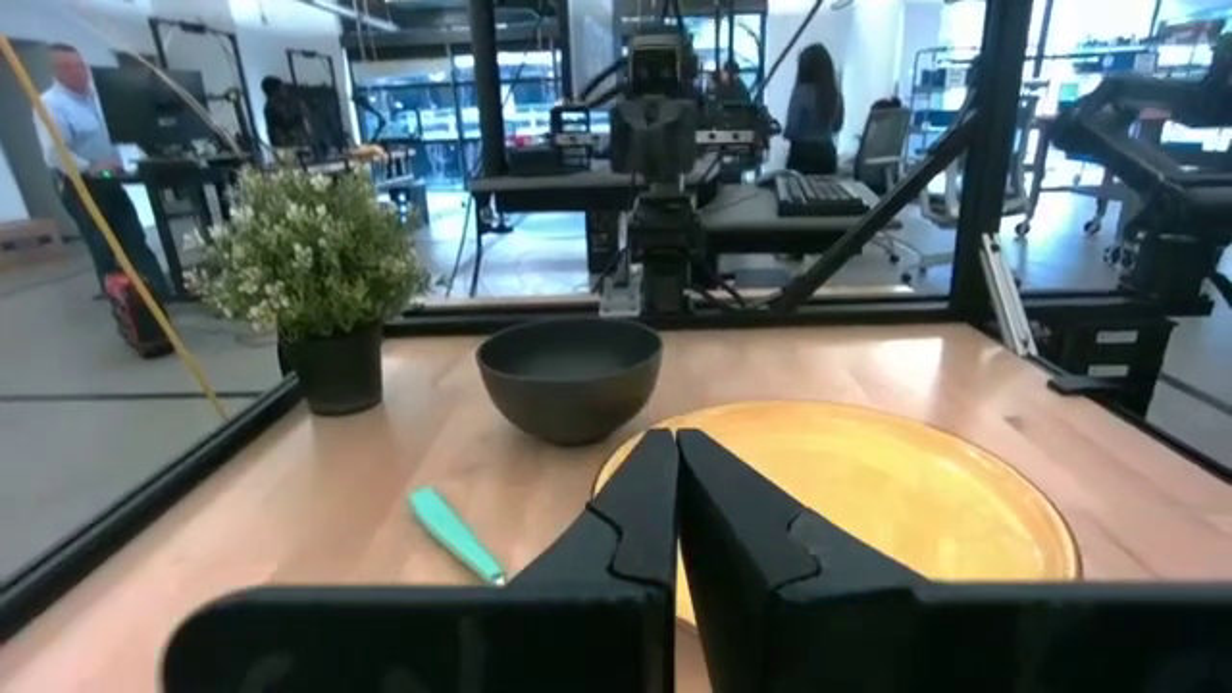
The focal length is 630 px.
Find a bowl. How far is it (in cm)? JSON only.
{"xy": [549, 349], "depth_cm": 57.5}
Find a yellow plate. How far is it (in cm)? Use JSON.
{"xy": [899, 482], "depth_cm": 41.3}
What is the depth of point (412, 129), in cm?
429.9
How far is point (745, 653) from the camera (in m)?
0.067
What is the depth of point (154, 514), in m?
0.420
